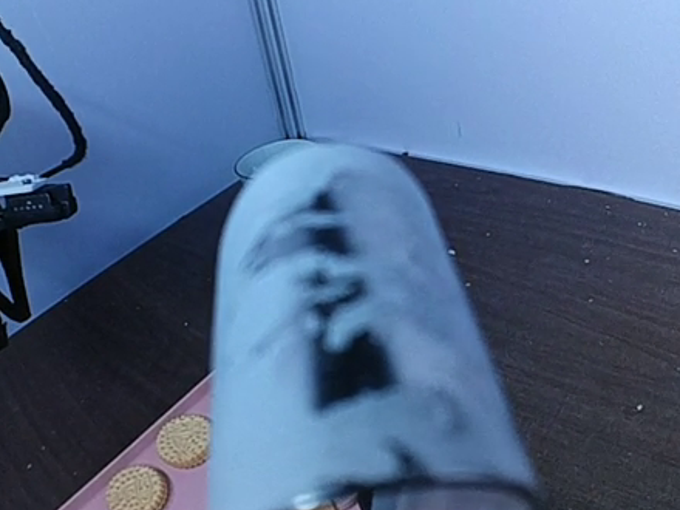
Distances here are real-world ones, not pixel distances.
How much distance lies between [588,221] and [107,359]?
0.519 metres

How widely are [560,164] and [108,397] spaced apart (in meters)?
0.567

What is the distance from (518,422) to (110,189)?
56.9 cm

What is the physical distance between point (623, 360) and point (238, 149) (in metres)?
0.640

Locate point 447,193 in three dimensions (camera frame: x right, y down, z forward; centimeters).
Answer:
(13.0, -7.3, 62.5)

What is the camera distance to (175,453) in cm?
36.2

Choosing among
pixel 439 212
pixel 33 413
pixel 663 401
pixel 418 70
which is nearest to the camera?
pixel 663 401

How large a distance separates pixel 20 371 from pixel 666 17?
77.0 cm

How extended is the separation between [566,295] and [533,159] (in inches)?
9.75

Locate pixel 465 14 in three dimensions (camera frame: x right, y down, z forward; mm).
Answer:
(154, -289, 576)

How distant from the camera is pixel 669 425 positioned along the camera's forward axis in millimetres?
311

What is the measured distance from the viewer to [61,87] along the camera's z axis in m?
0.559

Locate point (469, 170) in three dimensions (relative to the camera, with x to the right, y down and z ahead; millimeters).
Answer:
(167, -107, 658)

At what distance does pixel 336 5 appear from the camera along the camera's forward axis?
2.250ft

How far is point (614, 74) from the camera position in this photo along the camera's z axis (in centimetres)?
50.1

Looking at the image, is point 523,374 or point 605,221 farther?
point 605,221

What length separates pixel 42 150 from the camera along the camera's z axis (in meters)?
0.565

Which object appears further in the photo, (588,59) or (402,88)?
(402,88)

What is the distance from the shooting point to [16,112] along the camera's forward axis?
1.720 ft

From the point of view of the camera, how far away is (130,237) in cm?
69.7

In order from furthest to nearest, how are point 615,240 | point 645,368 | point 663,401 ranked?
point 615,240
point 645,368
point 663,401

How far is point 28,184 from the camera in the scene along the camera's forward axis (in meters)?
0.328

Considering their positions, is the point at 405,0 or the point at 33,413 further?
the point at 405,0
